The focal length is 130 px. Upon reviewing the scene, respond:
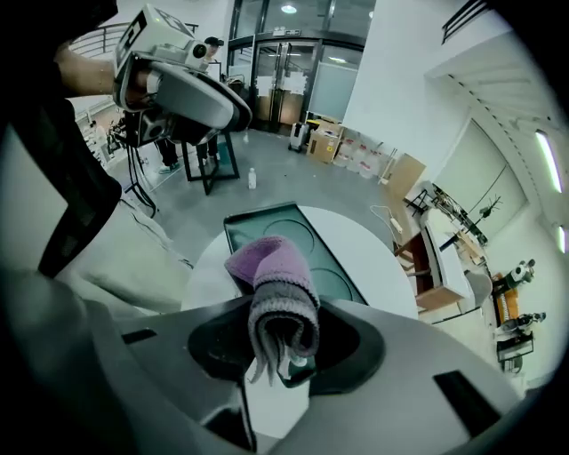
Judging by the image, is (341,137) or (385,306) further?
(341,137)

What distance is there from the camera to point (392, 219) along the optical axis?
158.1 cm

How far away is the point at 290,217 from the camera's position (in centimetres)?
23.6

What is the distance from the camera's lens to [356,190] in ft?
5.959

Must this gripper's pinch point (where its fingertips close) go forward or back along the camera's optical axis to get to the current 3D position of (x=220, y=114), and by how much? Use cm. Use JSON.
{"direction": "back", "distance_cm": 2.4}

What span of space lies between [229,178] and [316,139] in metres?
1.614

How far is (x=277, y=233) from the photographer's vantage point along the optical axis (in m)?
0.213

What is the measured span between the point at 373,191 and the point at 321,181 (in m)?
0.946

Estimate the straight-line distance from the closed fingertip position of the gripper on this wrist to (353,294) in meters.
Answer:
0.115

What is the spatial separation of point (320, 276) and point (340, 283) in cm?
2.9

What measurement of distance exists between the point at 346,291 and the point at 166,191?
1.896 meters

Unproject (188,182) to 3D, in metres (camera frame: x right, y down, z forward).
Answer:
(-1.199, -0.570, 1.360)

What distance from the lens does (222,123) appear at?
90 mm

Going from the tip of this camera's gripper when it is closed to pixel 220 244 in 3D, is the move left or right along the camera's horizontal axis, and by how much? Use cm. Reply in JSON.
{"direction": "left", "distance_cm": 13.2}

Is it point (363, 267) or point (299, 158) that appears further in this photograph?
point (299, 158)

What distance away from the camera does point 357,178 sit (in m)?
2.112

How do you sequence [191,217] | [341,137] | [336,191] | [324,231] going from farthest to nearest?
1. [341,137]
2. [336,191]
3. [191,217]
4. [324,231]

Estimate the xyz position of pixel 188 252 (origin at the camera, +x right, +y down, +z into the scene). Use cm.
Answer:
(-73.8, 17.3, 86.1)

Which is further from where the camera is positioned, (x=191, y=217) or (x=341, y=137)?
(x=341, y=137)

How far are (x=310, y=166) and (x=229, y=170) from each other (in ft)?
4.035

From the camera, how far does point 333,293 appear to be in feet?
0.537

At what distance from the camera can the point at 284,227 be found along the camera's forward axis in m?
0.222

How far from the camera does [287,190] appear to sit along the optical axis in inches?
59.74

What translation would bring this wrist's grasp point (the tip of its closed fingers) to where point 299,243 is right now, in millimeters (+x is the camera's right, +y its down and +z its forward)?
(24, -32, 100)

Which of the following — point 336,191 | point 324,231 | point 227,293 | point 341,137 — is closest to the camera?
point 227,293

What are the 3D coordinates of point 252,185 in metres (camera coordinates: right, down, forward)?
(-0.394, -0.488, 1.405)

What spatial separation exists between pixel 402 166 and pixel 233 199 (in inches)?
119.97
